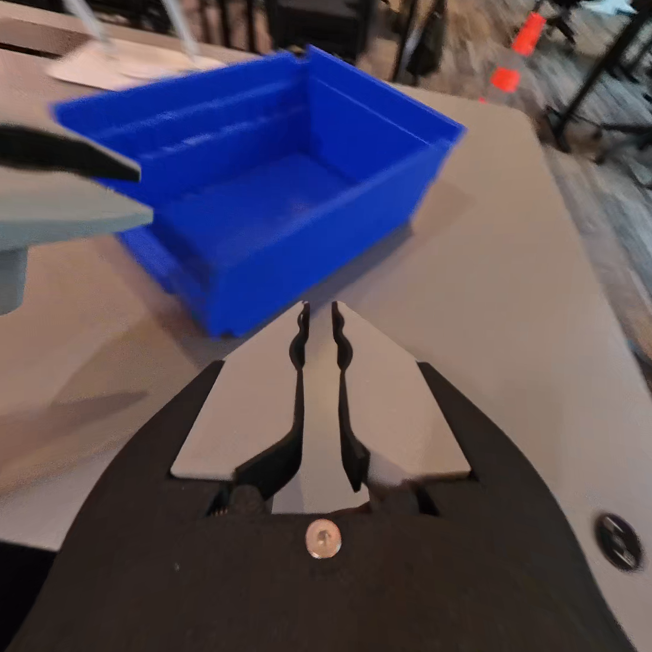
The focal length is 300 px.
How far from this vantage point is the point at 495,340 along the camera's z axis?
290 millimetres

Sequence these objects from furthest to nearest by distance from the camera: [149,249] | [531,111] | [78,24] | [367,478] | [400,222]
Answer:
[531,111], [78,24], [400,222], [149,249], [367,478]

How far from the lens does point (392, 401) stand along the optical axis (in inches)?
3.18

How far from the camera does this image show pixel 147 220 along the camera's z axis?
12.0 centimetres

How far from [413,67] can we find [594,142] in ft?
5.264

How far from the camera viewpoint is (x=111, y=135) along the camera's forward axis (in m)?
0.262

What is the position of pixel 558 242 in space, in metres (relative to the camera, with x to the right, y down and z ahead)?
(0.290, -0.103, 0.382)

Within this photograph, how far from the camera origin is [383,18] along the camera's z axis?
128.39 inches

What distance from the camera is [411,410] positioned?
0.078 m

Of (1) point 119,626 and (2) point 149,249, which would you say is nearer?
(1) point 119,626

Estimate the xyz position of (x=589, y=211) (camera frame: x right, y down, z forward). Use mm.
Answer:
(1564, -673, 1823)

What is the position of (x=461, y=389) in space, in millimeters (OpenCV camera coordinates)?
(116, 56, 258)

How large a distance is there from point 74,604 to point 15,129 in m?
0.140

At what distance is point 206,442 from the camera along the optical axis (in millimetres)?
69

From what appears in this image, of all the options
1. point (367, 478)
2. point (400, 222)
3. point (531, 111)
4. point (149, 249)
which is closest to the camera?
point (367, 478)

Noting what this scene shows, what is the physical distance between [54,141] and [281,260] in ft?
0.415

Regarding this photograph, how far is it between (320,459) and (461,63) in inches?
156.44

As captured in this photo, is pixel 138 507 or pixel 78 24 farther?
pixel 78 24

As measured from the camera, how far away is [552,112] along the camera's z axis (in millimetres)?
2469

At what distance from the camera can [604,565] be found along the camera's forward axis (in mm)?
200

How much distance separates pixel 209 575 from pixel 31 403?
0.835 ft

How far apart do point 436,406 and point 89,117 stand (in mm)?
337

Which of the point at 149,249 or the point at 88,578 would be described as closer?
the point at 88,578
